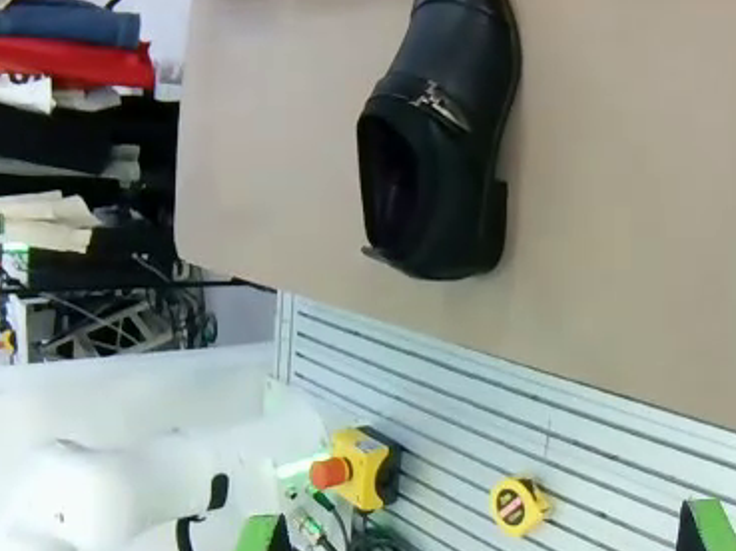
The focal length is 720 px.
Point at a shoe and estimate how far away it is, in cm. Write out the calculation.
Pixel: (429, 126)
Edge pixels: (370, 101), (507, 113)
Span in the image = √((507 - 370)² + (113 - 101)²) = 138 px
Real span ≈ 10.1 cm
Distance from the camera = focal length · real span / span in the image = 720 · 10.1 / 138 = 52.7 cm
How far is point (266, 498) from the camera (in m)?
0.893
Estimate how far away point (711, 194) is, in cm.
42.6
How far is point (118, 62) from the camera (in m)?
1.584
